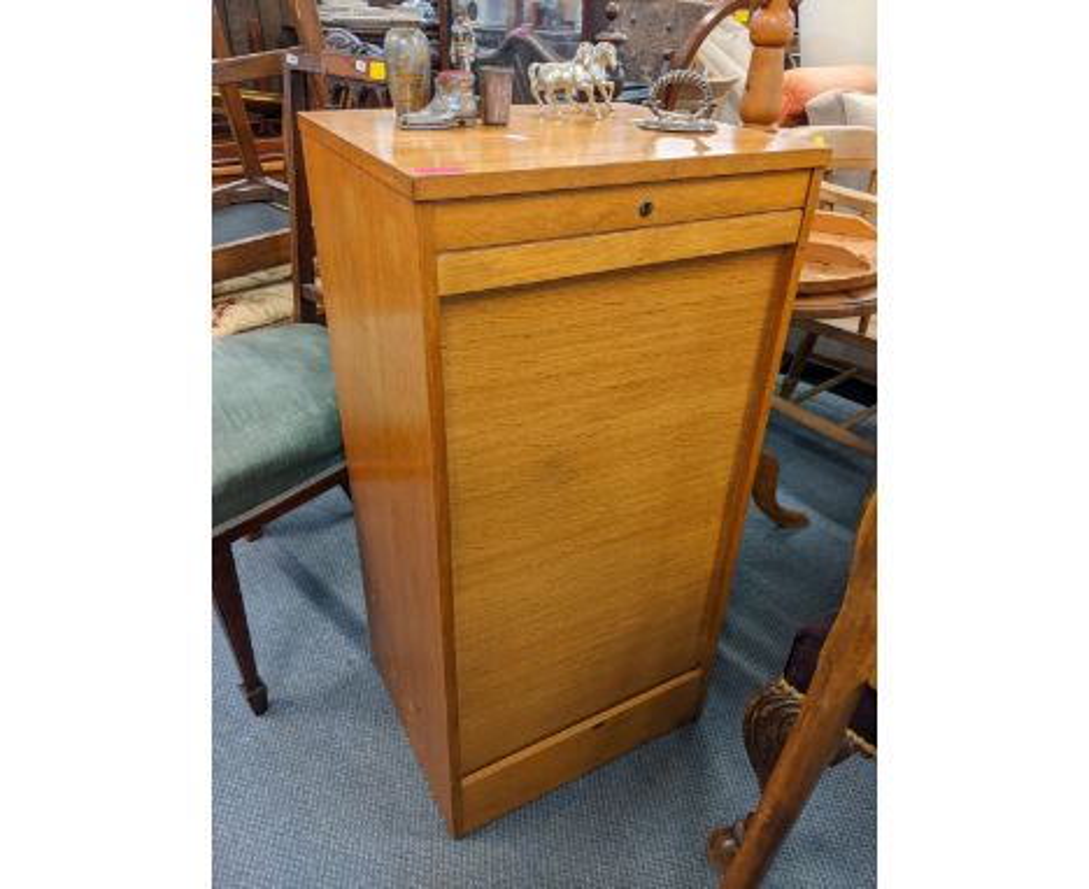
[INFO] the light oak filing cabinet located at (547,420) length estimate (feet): 3
